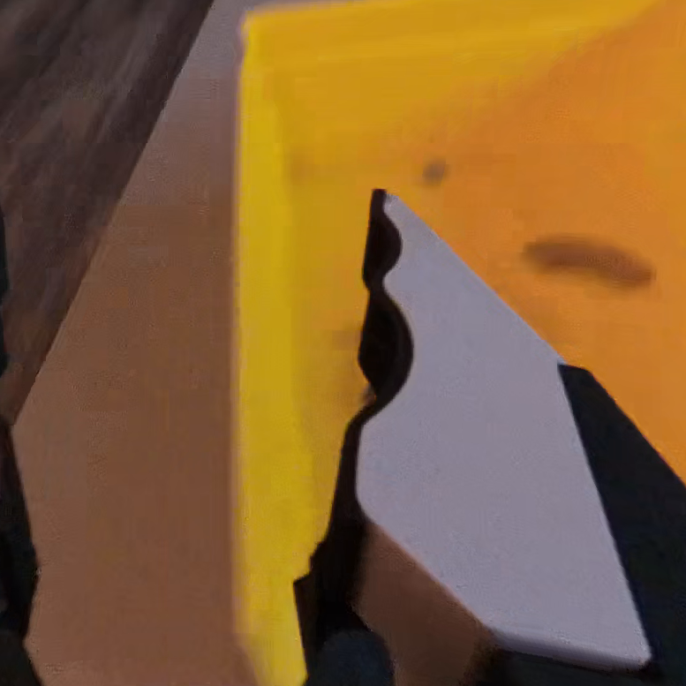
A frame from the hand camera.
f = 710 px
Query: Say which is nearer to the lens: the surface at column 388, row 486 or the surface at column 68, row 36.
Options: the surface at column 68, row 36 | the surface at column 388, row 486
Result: the surface at column 388, row 486
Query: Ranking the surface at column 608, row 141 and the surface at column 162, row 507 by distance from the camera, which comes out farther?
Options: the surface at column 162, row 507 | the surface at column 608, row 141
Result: the surface at column 608, row 141
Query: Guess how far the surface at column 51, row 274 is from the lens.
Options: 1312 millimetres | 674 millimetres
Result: 1312 millimetres
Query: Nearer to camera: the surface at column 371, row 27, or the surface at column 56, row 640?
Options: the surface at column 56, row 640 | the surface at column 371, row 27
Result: the surface at column 56, row 640
